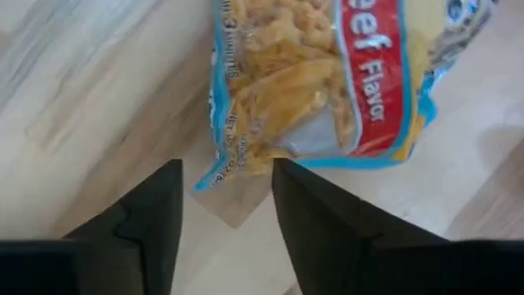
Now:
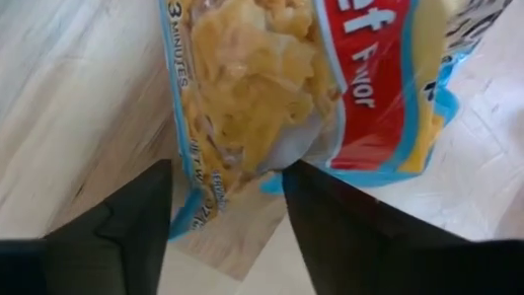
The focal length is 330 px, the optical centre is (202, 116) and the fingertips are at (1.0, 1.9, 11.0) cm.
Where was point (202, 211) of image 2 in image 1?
[225, 169]
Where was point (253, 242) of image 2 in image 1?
[250, 201]
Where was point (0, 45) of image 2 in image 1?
[81, 20]
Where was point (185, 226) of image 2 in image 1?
[211, 180]
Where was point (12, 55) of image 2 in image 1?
[88, 29]
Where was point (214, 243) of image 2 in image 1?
[221, 197]
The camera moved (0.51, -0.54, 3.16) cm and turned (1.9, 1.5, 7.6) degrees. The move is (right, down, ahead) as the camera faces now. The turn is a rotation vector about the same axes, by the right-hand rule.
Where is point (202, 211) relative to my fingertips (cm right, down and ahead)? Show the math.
In image 1: (225, 169)
Lens distortion: small
With the camera's turn undone = (225, 169) rotated by (-1.9, -1.5, -7.6) degrees = (224, 177)
Shift in y = 177 - 211 = -34 px
Pixels from centre = 177 - 116 = 61 px
Depth = (focal length * move down - pixels from centre * move ahead) / shift = (330 * (-0.54) - 61 * 3.16) / (-34) = (-178.2 - 192.76) / (-34) = -370.96 / (-34) = 10.9 cm
Right of the camera = (x - centre x) * depth / focal length = (202 - 202) * 10.9 / 330 = 0.0 cm
Down from the camera = (y - centre y) * depth / focal length = (211 - 116) * 10.9 / 330 = 3.1 cm
Offset = (right, down, depth) - fingertips = (0.0, 3.1, 10.9) - (1.0, 1.9, 11.0) = (-1.0, 1.2, -0.1) cm
Would the fingertips close on that exact spot? maybe
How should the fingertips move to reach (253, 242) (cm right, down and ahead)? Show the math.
In image 1: (250, 201)
Lens distortion: small
With the camera's turn undone = (250, 201) rotated by (-1.9, -1.5, -7.6) degrees = (253, 206)
Shift in y = 206 - 242 = -36 px
Pixels from centre = 206 - 116 = 90 px
Depth = (focal length * move down - pixels from centre * move ahead) / shift = (330 * (-0.54) - 90 * 3.16) / (-36) = (-178.2 - 284.4) / (-36) = -462.6 / (-36) = 12.9 cm
Right of the camera = (x - centre x) * depth / focal length = (253 - 202) * 12.9 / 330 = 2.0 cm
Down from the camera = (y - centre y) * depth / focal length = (242 - 116) * 12.9 / 330 = 4.9 cm
Offset = (right, down, depth) - fingertips = (2.0, 4.9, 12.9) - (1.0, 1.9, 11.0) = (1.0, 3.0, 1.9) cm
Would the fingertips close on that exact spot? no
